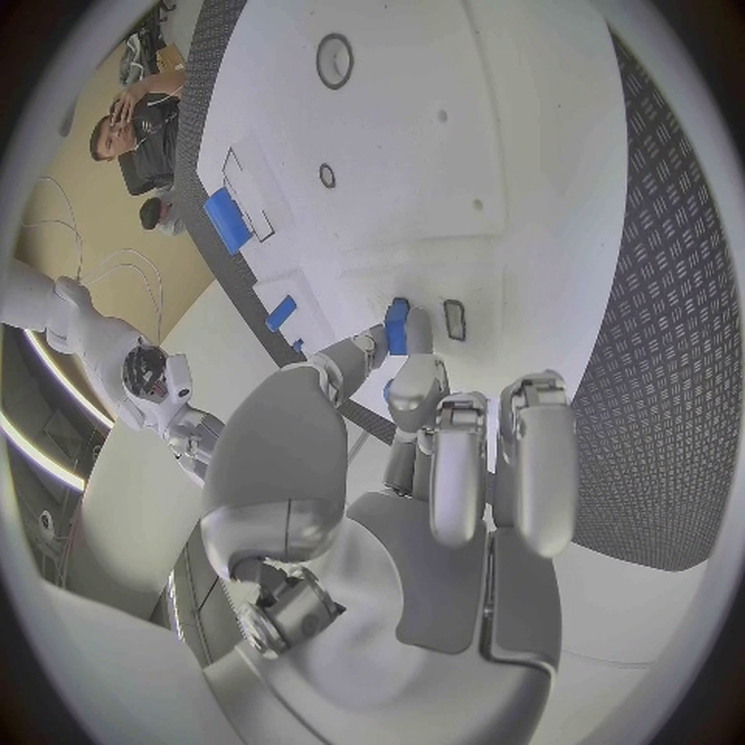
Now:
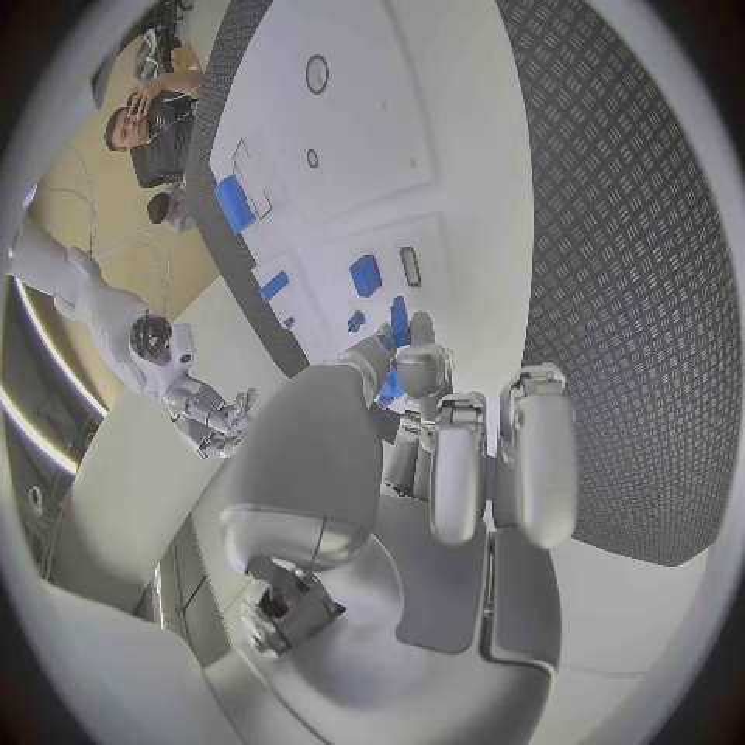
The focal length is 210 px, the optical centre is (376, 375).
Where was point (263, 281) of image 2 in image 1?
[267, 304]
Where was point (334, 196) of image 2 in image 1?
[357, 225]
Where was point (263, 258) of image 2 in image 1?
[265, 277]
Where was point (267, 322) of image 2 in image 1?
[272, 336]
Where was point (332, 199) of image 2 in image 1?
[355, 228]
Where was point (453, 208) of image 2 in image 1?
[518, 266]
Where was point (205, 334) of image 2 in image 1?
[206, 340]
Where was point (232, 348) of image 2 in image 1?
[233, 351]
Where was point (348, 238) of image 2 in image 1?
[374, 274]
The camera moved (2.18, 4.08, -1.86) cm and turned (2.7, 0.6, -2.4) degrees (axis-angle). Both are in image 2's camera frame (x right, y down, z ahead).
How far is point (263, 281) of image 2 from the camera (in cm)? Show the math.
Same point in image 1: (267, 304)
Lens distortion: too large to triangulate
Estimated depth ~ 29.2 cm
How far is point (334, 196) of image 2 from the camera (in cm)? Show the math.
Same point in image 1: (357, 225)
Lens distortion: too large to triangulate
Estimated depth ~ 13.2 cm
